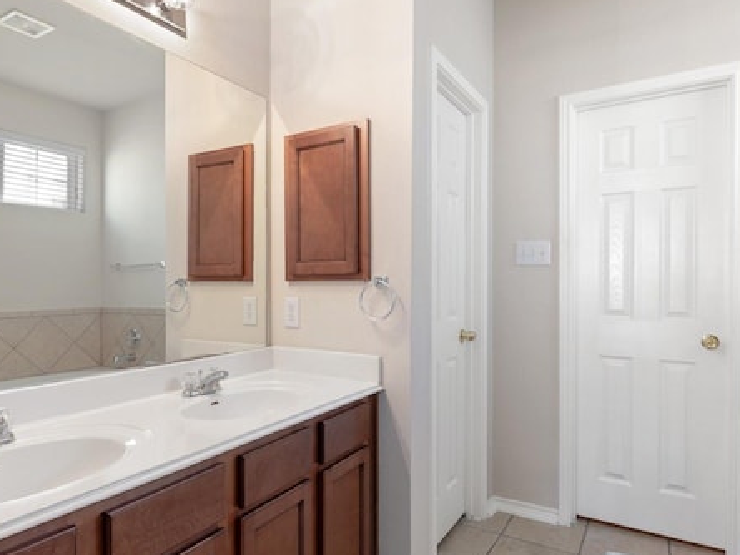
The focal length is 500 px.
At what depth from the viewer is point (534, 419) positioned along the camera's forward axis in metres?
2.56

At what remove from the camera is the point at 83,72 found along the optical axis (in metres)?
1.45

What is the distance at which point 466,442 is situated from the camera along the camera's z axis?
251cm

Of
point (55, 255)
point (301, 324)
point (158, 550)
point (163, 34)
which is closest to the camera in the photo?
point (158, 550)

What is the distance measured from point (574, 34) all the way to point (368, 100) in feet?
4.25

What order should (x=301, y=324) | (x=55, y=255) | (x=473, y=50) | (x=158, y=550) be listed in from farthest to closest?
(x=473, y=50) > (x=301, y=324) > (x=55, y=255) > (x=158, y=550)

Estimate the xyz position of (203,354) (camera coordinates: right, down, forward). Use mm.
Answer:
(-616, 286, 1825)

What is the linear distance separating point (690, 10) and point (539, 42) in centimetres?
63

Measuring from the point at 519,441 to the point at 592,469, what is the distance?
0.35m

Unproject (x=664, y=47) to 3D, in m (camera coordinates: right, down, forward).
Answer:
(1.31, -1.03, 2.31)

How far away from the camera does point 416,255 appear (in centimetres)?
180

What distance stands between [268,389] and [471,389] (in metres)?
1.17

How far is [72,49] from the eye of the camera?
4.64ft

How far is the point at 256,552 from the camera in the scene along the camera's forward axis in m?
1.25

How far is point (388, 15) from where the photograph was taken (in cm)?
181

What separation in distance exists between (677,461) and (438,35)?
2127 millimetres

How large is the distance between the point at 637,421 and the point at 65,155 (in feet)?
8.38

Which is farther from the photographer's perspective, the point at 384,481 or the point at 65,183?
the point at 384,481

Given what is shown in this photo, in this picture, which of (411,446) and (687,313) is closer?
(411,446)

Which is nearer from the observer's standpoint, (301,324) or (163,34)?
(163,34)

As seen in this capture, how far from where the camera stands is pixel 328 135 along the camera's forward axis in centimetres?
190

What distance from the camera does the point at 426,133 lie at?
1874mm

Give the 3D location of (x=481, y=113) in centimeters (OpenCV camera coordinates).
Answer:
(55, -81, 252)
